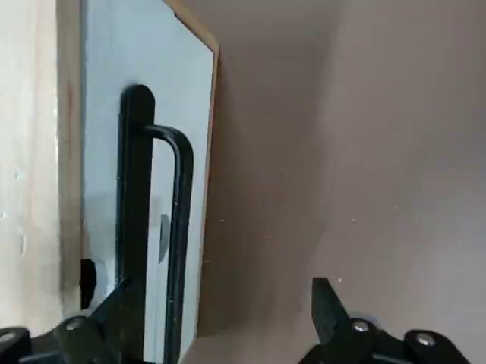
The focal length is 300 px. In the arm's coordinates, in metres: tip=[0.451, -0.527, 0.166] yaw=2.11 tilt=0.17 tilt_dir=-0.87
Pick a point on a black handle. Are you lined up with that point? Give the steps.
Black handle: at (181, 227)
Going straight down, the gripper lands at: (264, 211)
Error right in the picture: about -0.025 m
Error up in the picture: about 0.028 m (as if seen from straight overhead; perspective puts the point's pixel below the landing spot)
Picture right, in the arm's axes = (cos(yaw), sin(yaw)) = (cos(2.11), sin(2.11)) = (-0.513, 0.858)
Picture up, in the arm's axes = (-sin(yaw), cos(yaw)) = (-0.858, -0.513)
Move = error right * picture right + error up * picture up = -0.025 * (-0.513, 0.858) + 0.028 * (-0.858, -0.513) = (-0.011, -0.036) m
New position = tip + move = (0.451, -0.527) + (-0.011, -0.036) = (0.440, -0.563) m
Distance to move = sqrt((-0.011)^2 + (-0.036)^2) = 0.038 m
Lined up (within 0.02 m)? 0.038 >= 0.02, so no
